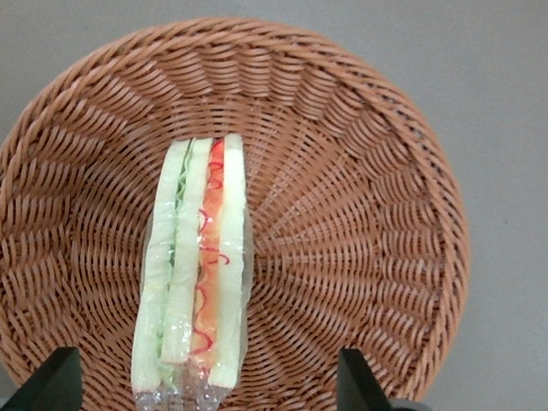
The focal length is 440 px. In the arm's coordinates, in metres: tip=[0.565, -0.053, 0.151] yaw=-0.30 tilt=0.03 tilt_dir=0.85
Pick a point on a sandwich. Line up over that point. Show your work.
Sandwich: pixel (197, 277)
Where the gripper would land: (217, 316)
Offset right in the image ≈ -0.010 m
Offset up in the image ≈ 0.015 m
Image right, in the arm's axes = (cos(yaw), sin(yaw)) = (cos(-0.30), sin(-0.30)) = (0.955, -0.296)
Image up, in the arm's axes = (-sin(yaw), cos(yaw)) = (0.296, 0.955)
Move = offset right * image right + offset up * image up = -0.010 * (0.955, -0.296) + 0.015 * (0.296, 0.955) = (-0.005, 0.017) m
Goal = tip + move = (0.565, -0.053) + (-0.005, 0.017) = (0.560, -0.036) m
Length of the move = sqrt((-0.005)^2 + 0.017^2) = 0.018 m
Already lined up (within 0.02 m)? 0.018 < 0.02, so yes
